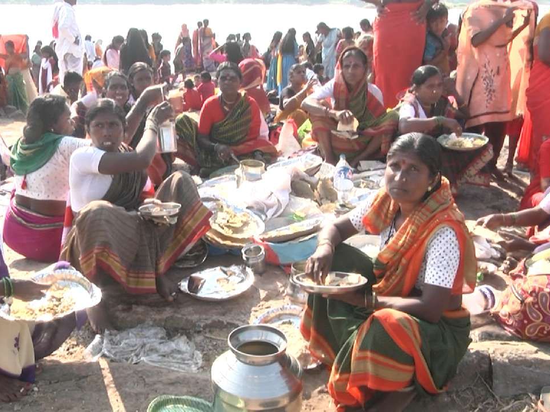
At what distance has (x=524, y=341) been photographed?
2907mm

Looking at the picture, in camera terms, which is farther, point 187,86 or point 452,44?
point 187,86

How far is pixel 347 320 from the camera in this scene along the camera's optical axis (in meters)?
2.45

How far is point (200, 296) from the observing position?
11.0 feet

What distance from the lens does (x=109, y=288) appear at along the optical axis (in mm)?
3496

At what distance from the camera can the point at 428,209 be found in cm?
237

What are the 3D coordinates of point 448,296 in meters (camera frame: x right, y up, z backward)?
(0.68, -0.35, -2.32)

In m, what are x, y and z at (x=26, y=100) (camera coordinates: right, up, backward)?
(-4.79, 2.03, -11.03)

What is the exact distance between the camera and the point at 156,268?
3.43 meters

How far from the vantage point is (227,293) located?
3.43 m

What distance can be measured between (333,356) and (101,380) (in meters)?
1.08

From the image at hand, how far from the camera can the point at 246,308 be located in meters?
3.41

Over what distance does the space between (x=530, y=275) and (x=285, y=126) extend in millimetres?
3662

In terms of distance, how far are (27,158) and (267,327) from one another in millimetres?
2426

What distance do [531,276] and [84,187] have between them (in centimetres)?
244

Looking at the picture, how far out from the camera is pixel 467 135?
198 inches

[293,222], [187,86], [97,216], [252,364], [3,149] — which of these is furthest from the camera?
[187,86]

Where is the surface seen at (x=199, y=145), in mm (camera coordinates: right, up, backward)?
(-738, 593, -5646)

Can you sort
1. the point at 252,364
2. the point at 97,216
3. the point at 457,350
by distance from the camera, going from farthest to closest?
the point at 97,216 → the point at 457,350 → the point at 252,364

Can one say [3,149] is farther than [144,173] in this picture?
Yes

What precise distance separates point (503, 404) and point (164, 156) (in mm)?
3405

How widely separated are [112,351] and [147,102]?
6.13 feet
